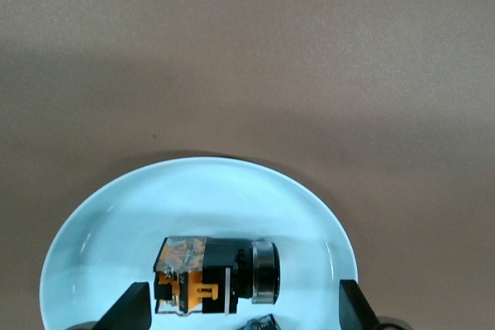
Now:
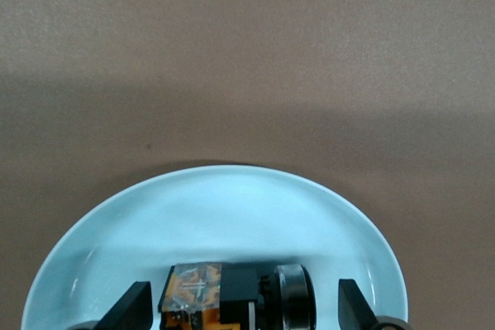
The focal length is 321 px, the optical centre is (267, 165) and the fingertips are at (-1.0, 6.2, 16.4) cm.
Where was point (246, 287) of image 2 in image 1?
[225, 257]
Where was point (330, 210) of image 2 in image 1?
[301, 201]
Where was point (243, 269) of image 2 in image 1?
[224, 243]
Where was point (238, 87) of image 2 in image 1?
[232, 92]
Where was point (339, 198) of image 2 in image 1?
[309, 192]
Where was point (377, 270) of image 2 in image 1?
[335, 253]
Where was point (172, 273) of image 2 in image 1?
[165, 243]
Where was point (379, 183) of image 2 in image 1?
[344, 181]
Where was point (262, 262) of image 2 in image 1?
[240, 238]
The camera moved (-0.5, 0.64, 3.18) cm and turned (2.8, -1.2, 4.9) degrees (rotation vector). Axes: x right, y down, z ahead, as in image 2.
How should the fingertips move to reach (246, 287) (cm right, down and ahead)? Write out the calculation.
Match in image 1: (225, 257)
Lens distortion: small
With the camera's turn undone = (225, 257) rotated by (-2.8, 1.2, -4.9) degrees = (240, 277)
Parallax in y = 277 - 287 = -10 px
Pixels from centre = 277 - 165 = 112 px
Depth = (focal length * move down - pixels from centre * move ahead) / parallax = (321 * 0.64 - 112 * 3.18) / (-10) = (205.44 - 356.16) / (-10) = -150.72 / (-10) = 15.1 cm
Right of the camera = (x - centre x) * depth / focal length = (246 - 267) * 15.1 / 321 = -1.0 cm
Down from the camera = (y - centre y) * depth / focal length = (287 - 165) * 15.1 / 321 = 5.7 cm
Offset = (right, down, depth) - fingertips = (-1.0, 5.7, 15.1) - (-1.0, 6.2, 16.4) = (0.0, -0.5, -1.3) cm
Would closing now pinch that exact spot? yes
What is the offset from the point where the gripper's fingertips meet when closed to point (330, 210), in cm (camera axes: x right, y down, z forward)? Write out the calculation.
Match in image 1: (301, 201)
Lens distortion: small
With the camera's turn undone = (301, 201) rotated by (-2.8, 1.2, -4.9) degrees = (312, 214)
Parallax in x = 312 - 330 = -18 px
Pixels from centre = 312 - 267 = 45 px
Depth = (focal length * move right - pixels from centre * move ahead) / parallax = (321 * (-0.5) - 45 * 3.18) / (-18) = (-160.5 - 143.1) / (-18) = -303.6 / (-18) = 16.9 cm
Right of the camera = (x - centre x) * depth / focal length = (330 - 267) * 16.9 / 321 = 3.3 cm
Down from the camera = (y - centre y) * depth / focal length = (210 - 165) * 16.9 / 321 = 2.4 cm
Offset = (right, down, depth) - fingertips = (3.3, 2.4, 16.9) - (-1.0, 6.2, 16.4) = (4.3, -3.8, 0.5) cm
Would closing now pinch that exact spot? no
